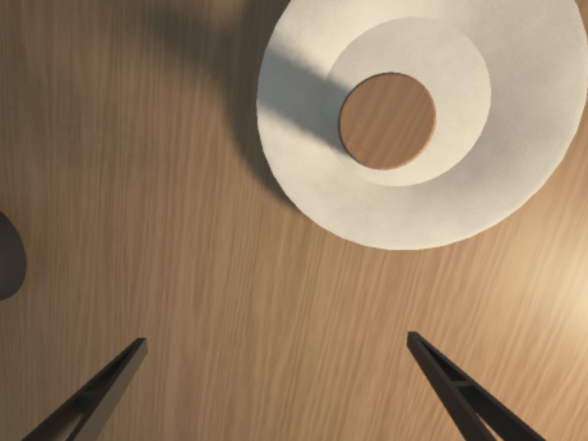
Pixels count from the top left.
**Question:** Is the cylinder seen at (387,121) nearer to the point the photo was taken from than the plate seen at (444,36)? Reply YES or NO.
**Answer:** YES.

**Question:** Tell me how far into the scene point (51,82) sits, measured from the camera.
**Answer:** It's 21.3cm away.

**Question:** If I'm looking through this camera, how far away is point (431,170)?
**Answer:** Roughly 17.7cm from the viewpoint.

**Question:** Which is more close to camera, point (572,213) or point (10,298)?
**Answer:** Point (572,213) is nearer the lens.

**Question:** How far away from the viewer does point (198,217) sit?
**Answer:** The depth is 21.3cm.

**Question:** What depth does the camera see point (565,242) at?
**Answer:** Roughly 17.6cm from the viewpoint.

